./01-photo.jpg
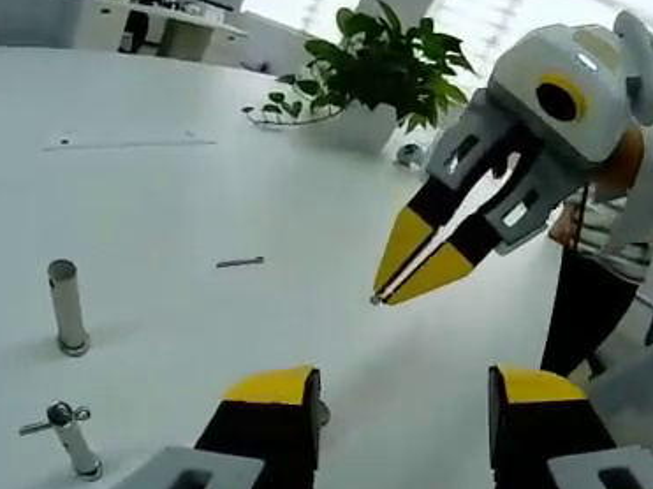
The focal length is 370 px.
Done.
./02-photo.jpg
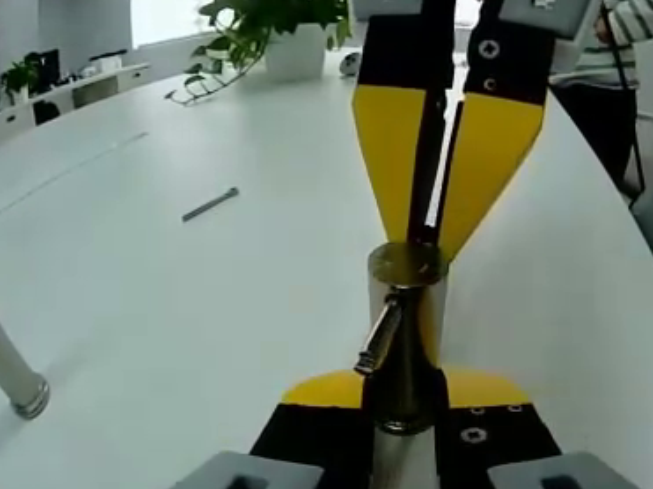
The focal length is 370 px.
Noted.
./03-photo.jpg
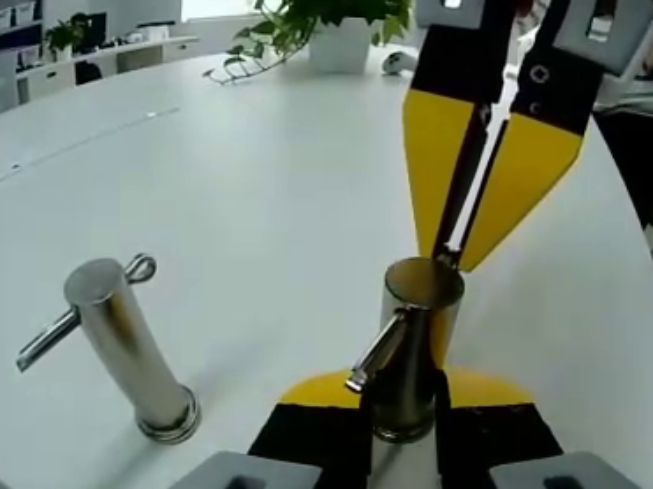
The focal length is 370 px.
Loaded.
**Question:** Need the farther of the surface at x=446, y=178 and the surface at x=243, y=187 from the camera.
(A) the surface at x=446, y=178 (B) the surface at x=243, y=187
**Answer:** B

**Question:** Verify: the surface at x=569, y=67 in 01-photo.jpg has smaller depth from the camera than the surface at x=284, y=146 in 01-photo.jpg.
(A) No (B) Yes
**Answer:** B

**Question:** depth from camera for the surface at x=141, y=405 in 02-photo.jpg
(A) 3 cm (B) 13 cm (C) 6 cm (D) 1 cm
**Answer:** B

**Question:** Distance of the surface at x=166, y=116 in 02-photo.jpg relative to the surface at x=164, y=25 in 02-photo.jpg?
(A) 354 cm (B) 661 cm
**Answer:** A

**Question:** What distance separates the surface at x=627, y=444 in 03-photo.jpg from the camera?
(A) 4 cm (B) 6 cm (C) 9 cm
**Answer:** C

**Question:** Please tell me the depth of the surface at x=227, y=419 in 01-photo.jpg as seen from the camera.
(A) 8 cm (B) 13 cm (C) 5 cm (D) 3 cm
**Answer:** A

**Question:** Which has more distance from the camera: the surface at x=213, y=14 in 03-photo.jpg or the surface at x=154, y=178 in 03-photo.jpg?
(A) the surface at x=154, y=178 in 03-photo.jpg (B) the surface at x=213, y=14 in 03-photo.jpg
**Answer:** B

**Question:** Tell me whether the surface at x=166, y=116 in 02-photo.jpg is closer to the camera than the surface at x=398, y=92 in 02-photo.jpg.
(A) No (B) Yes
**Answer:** A

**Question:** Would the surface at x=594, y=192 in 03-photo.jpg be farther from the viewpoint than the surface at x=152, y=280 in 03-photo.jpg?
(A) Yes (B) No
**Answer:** A

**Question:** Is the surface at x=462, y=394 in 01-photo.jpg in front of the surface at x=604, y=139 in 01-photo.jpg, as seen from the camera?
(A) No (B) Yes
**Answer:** A

